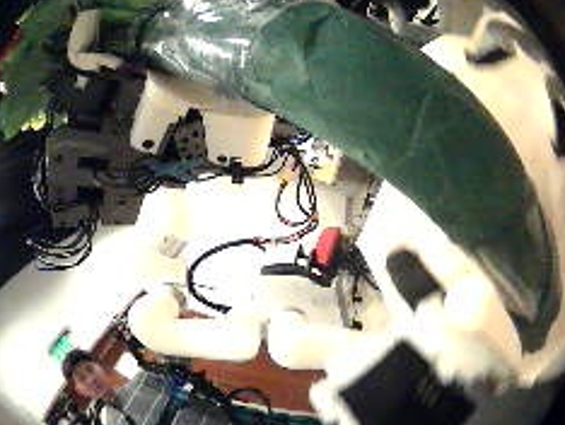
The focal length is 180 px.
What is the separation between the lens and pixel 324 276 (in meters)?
1.749

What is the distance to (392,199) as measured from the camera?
1.850 feet

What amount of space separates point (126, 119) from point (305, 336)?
1.263 ft

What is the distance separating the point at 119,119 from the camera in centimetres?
8.0

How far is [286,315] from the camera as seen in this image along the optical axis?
38.3cm

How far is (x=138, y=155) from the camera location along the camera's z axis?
0.097 meters

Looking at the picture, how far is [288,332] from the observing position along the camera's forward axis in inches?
12.11

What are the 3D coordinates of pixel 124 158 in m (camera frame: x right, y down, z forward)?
(-0.101, -0.038, 0.092)

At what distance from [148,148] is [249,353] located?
15.65 inches

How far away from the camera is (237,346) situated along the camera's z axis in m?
0.310

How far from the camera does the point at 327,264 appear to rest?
1677 millimetres

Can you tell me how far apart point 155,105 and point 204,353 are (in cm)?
42.3

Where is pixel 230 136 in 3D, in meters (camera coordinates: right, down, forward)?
(-0.034, -0.051, 0.117)

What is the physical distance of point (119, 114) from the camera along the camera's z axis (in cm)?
7.8

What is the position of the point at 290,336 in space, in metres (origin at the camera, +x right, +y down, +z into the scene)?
(0.020, 0.226, 0.294)
